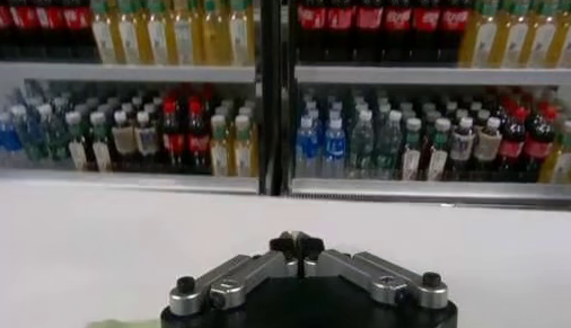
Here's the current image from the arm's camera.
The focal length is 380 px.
Compare the depth of point (52,85) and point (415,130). Which is farther? -> point (52,85)
Does the camera see point (371,162) from a shorter distance than point (123,292)? Return a boolean. -> false
depth of point (47,158)
I need it in centimetres. -> 115.2 cm
